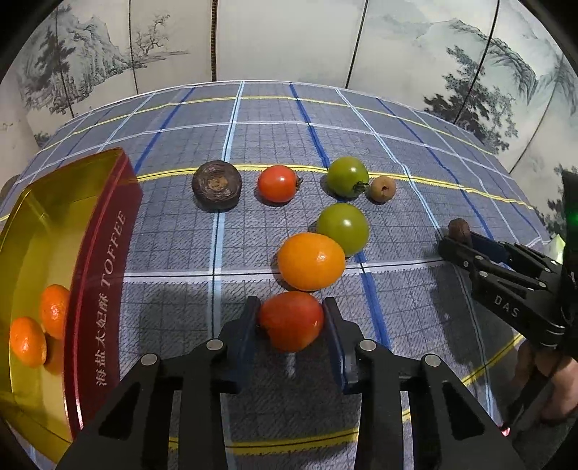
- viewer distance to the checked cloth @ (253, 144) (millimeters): 227
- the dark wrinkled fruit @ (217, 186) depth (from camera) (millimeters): 156
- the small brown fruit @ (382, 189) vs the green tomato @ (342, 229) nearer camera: green tomato
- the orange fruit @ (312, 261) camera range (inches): 5
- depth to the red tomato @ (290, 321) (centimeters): 10
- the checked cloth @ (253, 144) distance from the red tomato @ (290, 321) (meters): 0.20
